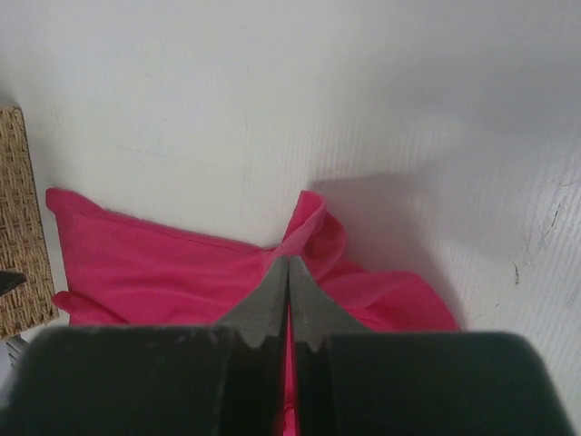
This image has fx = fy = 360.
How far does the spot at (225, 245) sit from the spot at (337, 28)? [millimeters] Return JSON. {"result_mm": 207}
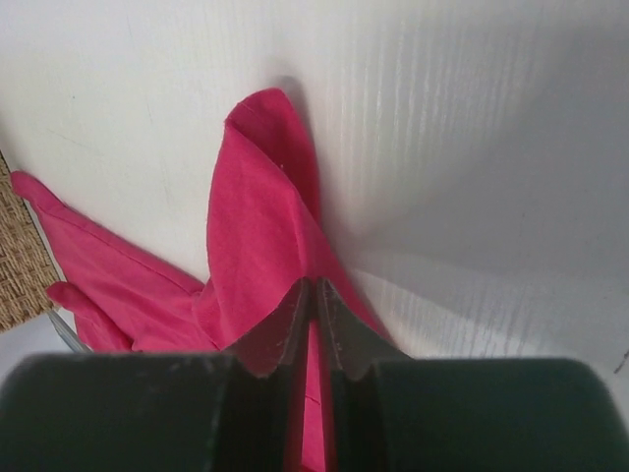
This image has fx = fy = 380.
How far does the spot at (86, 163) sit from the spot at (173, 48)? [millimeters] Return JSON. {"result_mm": 179}
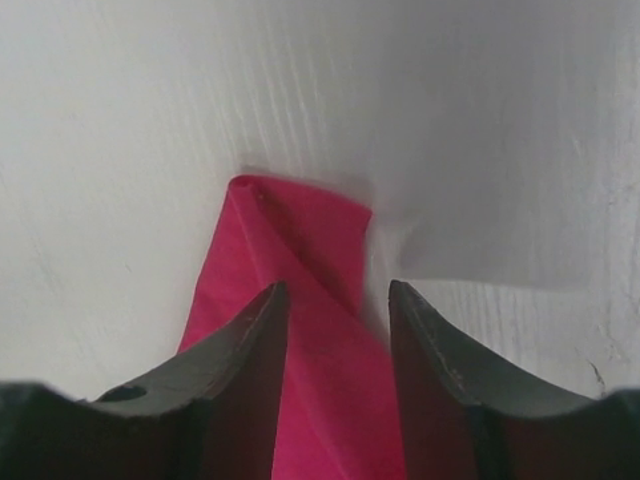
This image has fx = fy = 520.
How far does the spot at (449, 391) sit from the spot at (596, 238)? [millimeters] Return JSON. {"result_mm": 79}
